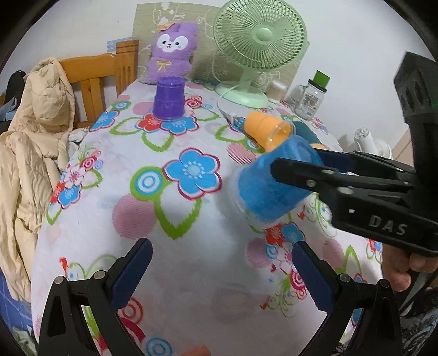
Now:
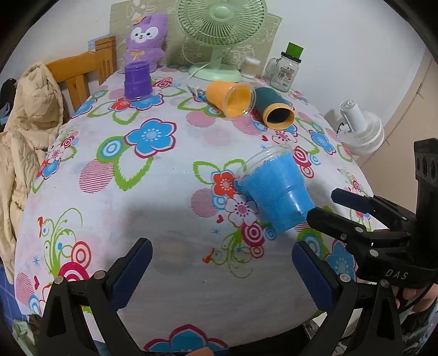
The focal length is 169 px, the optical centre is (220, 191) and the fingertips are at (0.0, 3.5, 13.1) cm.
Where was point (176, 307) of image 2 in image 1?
[238, 350]
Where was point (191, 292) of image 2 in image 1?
[251, 335]
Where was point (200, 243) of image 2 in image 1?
[258, 293]
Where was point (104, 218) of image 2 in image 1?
[153, 272]
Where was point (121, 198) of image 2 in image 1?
[171, 248]
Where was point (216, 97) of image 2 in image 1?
[256, 130]
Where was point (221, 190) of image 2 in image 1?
[272, 239]
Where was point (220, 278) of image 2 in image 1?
[274, 320]
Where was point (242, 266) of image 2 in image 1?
[290, 308]
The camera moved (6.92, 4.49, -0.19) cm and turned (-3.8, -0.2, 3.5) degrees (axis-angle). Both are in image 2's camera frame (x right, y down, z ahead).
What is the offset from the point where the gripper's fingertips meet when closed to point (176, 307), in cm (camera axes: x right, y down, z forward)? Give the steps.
Same point in image 1: (238, 350)
Lens distortion: too large to triangulate
Estimated depth ≈ 12.6 cm
Right of the camera ≈ -4.1 cm
Down from the camera ≈ 10.9 cm
Offset = (right, down, depth) - fingertips = (-4.1, 10.9, 12.6) - (0.0, 3.5, 13.1) = (-4.1, 7.4, -0.5) cm
Between the fingers? no
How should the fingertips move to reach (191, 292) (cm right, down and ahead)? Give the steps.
Same point in image 1: (251, 335)
Lens distortion: too large to triangulate
Estimated depth ≈ 13.8 cm
Right of the camera ≈ -2.8 cm
Down from the camera ≈ 9.7 cm
Offset = (right, down, depth) - fingertips = (-2.8, 9.7, 13.8) - (0.0, 3.5, 13.1) = (-2.8, 6.2, 0.7) cm
Between the fingers? no
